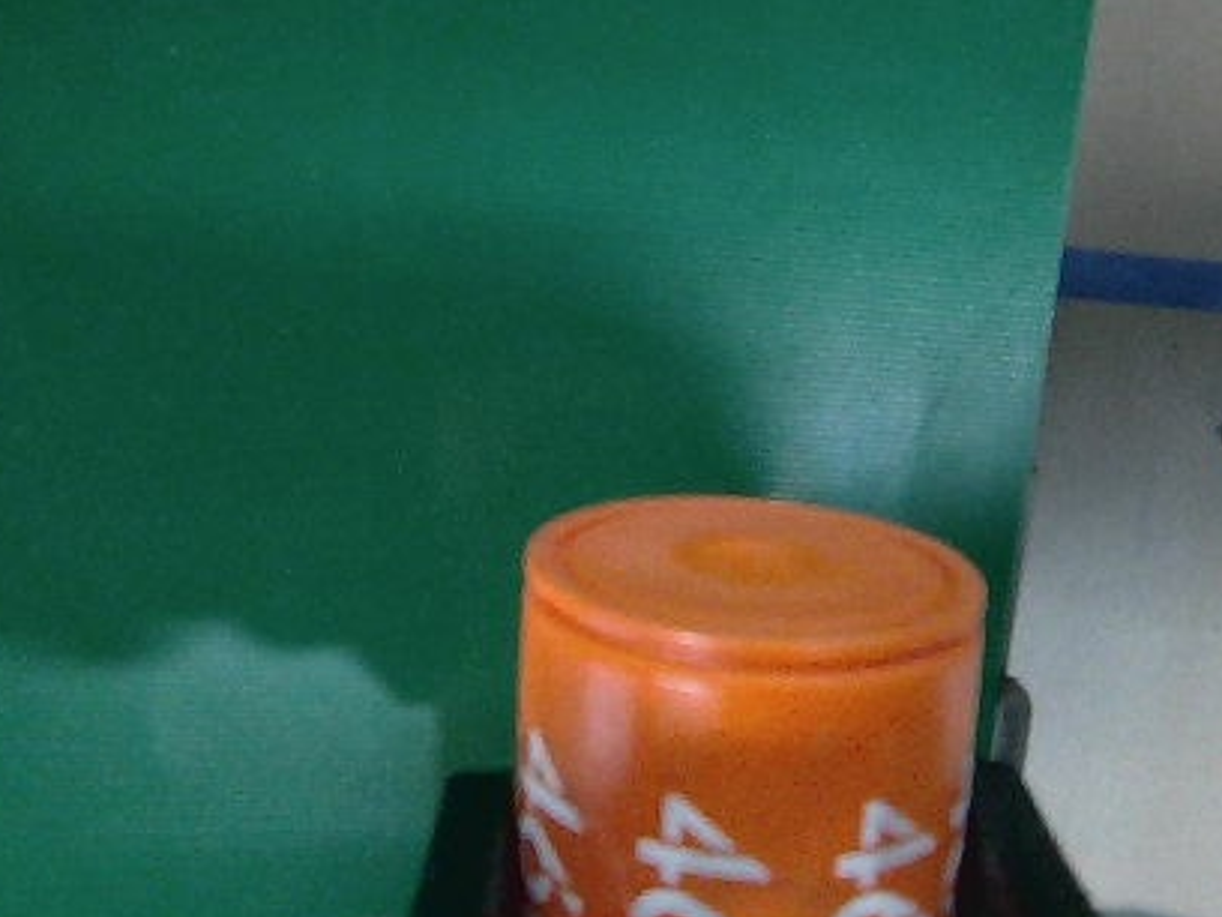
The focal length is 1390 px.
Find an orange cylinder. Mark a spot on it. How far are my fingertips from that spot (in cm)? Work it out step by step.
Where the fingertips would meet: at (741, 833), depth: about 16.0 cm
Orange cylinder: at (750, 672), depth: about 12.5 cm
Forward = object depth - fingertip depth = 12.5 - 16.0 = -3.5 cm
Right of the fingertips: about -0.2 cm
Down from the fingertips: about -2.7 cm
Straight-line distance = sqrt(forward^2 + right^2 + down^2) = sqrt((-3.5)^2 + (-0.2)^2 + (-2.7)^2) = 4.4 cm
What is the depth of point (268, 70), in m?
0.170
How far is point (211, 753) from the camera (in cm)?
18.2
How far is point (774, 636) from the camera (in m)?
0.127
